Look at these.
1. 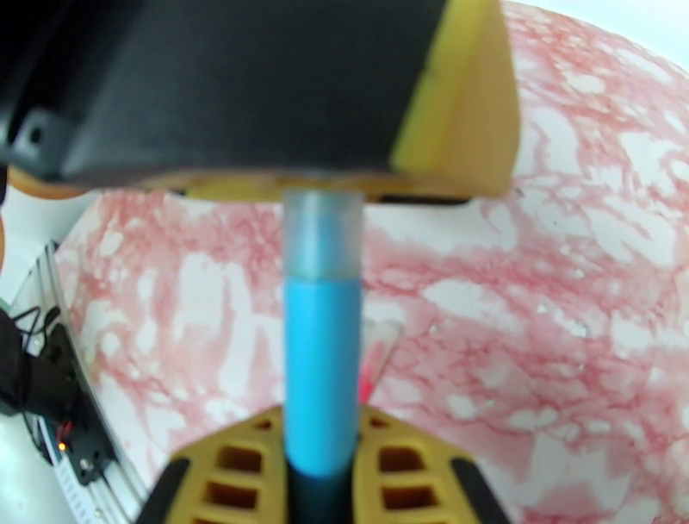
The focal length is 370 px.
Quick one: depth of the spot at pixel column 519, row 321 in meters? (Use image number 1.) About 0.188 m
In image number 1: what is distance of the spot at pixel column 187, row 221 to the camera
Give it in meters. About 0.333 m
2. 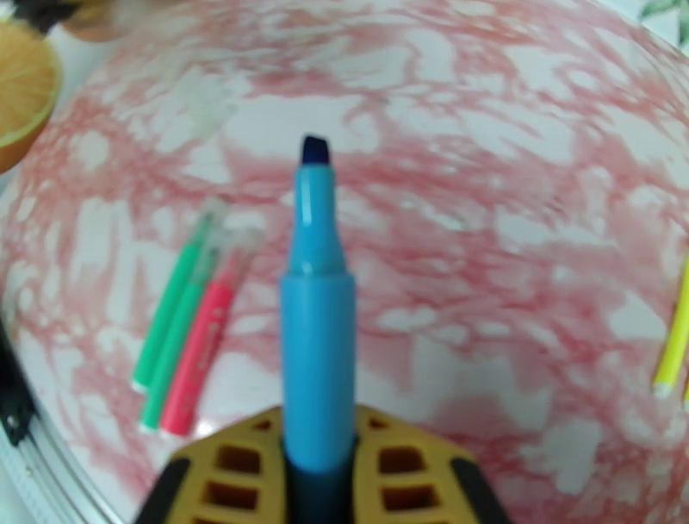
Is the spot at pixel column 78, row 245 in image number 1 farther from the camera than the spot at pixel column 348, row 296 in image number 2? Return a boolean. True
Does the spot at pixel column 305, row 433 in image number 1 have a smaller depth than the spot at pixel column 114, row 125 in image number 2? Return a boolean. True
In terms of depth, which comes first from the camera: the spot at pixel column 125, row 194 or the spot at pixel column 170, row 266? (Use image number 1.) The spot at pixel column 170, row 266
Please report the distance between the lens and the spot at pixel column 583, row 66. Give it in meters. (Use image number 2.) About 0.218 m
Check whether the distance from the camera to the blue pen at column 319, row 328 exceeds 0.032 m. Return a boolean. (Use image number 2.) True
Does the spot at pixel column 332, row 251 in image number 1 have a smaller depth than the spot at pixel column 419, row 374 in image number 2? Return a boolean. True
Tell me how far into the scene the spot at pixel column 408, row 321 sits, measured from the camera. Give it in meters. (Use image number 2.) About 0.179 m
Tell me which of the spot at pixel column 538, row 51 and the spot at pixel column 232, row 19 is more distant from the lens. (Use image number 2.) The spot at pixel column 232, row 19
